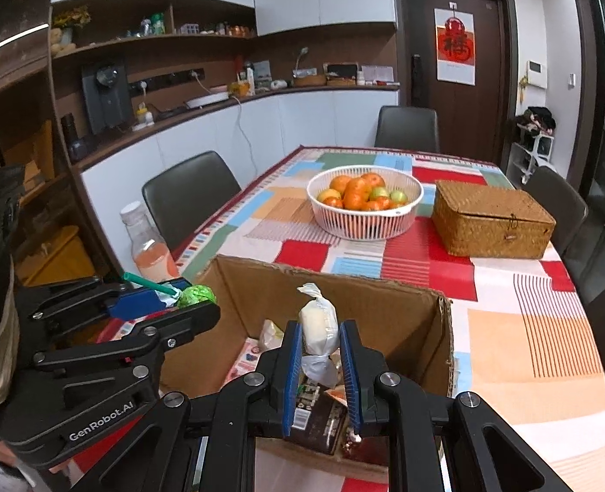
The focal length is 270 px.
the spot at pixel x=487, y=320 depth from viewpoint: 32 centimetres.
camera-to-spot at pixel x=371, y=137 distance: 176 centimetres.
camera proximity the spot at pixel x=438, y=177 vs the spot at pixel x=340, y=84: The spot at pixel x=438, y=177.
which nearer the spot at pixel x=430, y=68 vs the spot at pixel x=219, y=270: The spot at pixel x=219, y=270.
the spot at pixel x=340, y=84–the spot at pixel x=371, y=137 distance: 48 centimetres.
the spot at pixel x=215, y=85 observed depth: 172 centimetres.
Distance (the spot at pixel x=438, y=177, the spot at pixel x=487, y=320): 58 centimetres.
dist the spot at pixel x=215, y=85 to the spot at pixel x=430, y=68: 171 centimetres.
